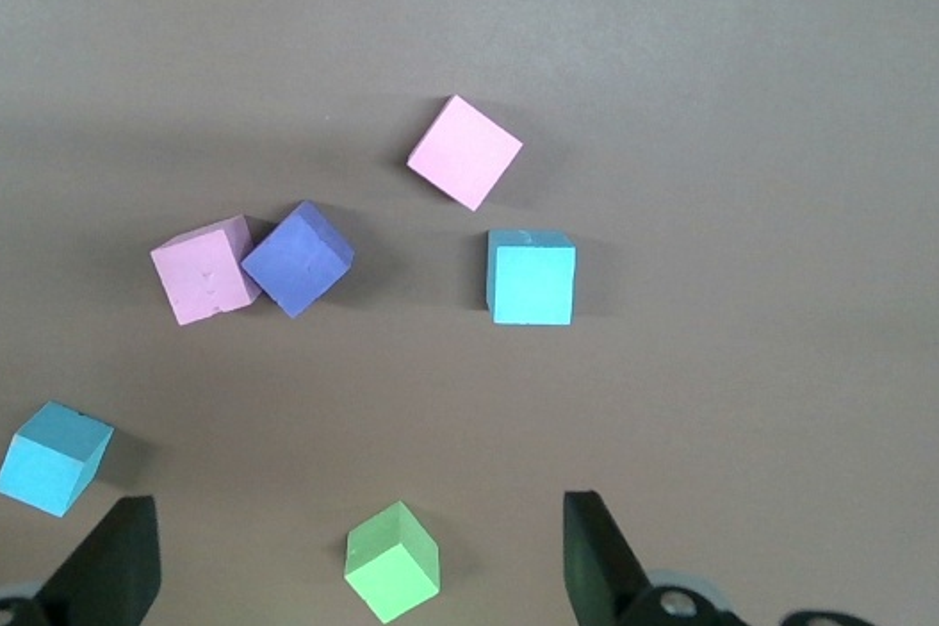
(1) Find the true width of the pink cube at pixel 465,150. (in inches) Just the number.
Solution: 2.3
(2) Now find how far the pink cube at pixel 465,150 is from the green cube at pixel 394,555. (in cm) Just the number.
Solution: 34.3
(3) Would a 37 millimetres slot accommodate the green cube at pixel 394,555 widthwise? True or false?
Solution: false
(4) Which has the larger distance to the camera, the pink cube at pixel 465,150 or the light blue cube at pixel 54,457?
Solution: light blue cube
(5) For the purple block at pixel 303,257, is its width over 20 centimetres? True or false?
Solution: false
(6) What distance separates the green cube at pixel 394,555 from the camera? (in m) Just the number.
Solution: 0.577
